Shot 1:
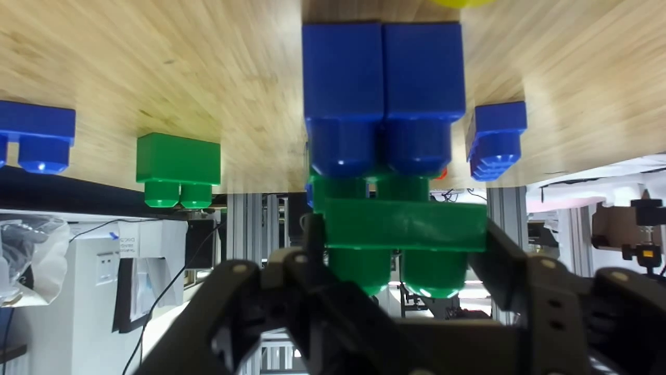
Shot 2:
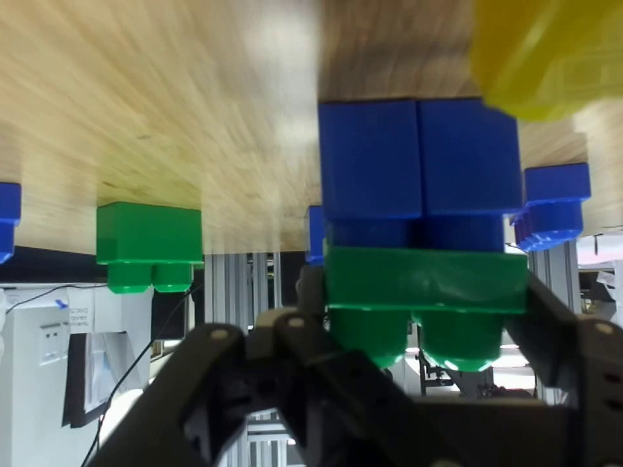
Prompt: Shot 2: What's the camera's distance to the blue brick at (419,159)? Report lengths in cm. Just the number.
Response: 14

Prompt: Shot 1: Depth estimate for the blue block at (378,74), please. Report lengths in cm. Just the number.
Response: 14

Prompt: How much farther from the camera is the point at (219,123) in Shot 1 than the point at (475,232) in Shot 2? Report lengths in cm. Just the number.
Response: 14

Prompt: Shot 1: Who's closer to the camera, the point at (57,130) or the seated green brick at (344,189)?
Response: seated green brick at (344,189)

